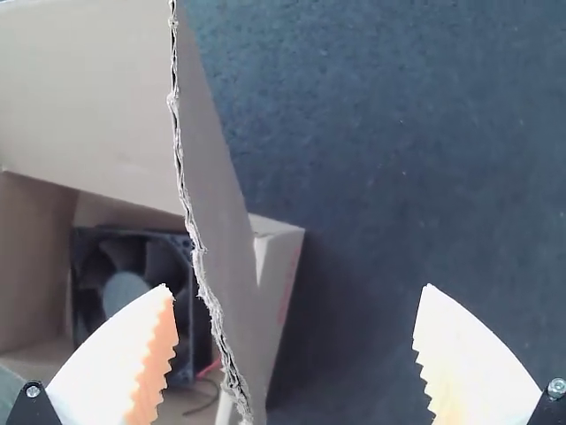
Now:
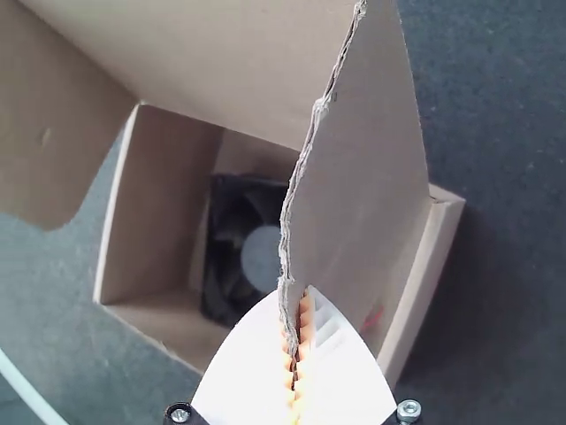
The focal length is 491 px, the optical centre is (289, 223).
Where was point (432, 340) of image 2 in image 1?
[294, 365]
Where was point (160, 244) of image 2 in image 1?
[33, 298]
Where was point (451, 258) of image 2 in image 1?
[299, 285]
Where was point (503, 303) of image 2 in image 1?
[360, 322]
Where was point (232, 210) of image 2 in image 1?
[89, 260]
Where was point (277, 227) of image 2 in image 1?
[130, 272]
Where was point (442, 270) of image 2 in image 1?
[291, 297]
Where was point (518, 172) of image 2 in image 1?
[359, 190]
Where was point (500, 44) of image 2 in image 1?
[334, 64]
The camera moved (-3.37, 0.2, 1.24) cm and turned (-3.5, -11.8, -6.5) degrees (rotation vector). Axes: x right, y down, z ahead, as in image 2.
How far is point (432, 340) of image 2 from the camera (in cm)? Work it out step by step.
In image 1: (294, 365)
Lens distortion: too large to triangulate
Depth ≈ 28.0 cm
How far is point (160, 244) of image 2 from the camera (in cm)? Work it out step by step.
In image 1: (33, 298)
Lens distortion: too large to triangulate
Depth ≈ 31.1 cm
